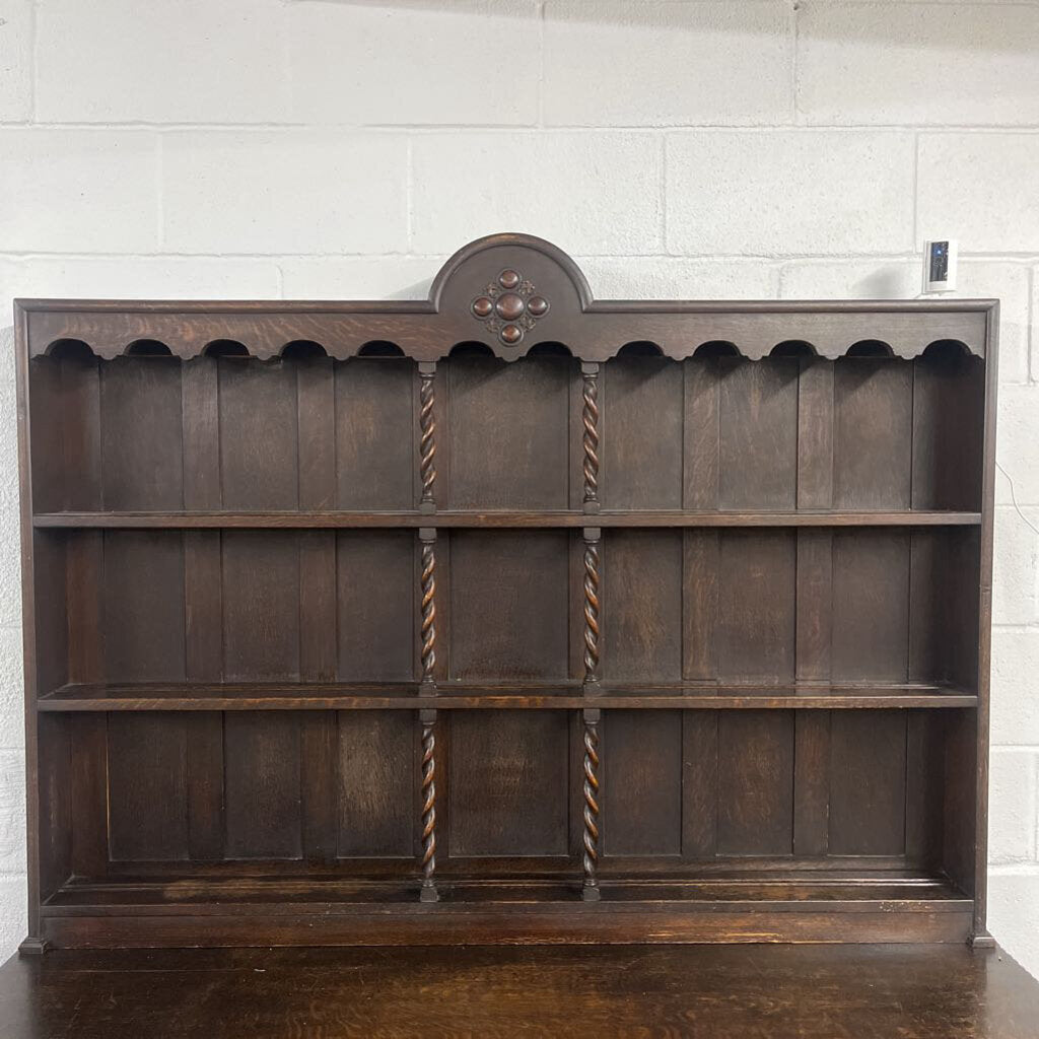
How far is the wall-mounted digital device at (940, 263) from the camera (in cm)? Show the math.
Endpoints: (941, 240), (939, 294)
Actual size ≈ 10.5 cm
Size in the image = sqrt((941 - 939)^2 + (294 - 240)^2) = 54 px
Focal length ≈ 920 px
Depth = focal length * actual size / size in the image = 920 * 10.5 / 54 = 178.9 cm
